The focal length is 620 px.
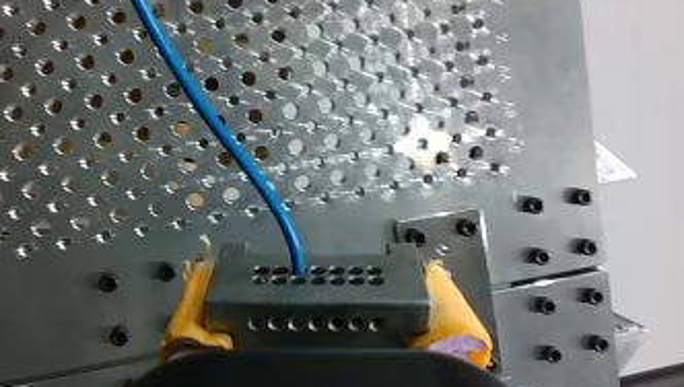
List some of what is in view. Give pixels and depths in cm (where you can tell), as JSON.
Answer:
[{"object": "connector", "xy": [322, 293], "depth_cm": 11.1}, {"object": "blue cable", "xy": [209, 112]}]

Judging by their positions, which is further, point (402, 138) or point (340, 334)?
point (402, 138)

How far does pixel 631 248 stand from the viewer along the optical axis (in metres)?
0.419

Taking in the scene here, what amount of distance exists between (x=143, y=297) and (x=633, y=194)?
1.019 feet

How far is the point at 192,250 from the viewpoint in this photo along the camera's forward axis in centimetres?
33.2

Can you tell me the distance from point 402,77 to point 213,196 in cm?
12.2

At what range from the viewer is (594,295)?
0.378 metres

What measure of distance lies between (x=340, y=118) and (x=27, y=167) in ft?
0.543

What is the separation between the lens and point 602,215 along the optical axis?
0.375 m

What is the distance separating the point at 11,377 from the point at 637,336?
37.4 cm

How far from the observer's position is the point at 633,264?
423 mm

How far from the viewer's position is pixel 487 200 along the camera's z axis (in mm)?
361

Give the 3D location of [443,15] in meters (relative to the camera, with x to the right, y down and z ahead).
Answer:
(0.055, -0.097, 0.344)

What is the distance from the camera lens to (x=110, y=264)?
1.066ft

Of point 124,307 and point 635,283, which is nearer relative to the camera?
point 124,307

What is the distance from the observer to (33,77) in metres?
0.307

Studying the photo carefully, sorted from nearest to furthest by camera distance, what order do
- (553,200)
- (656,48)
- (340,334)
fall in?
(340,334), (553,200), (656,48)

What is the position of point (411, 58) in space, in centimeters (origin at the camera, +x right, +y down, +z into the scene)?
(3.8, -7.4, 34.3)
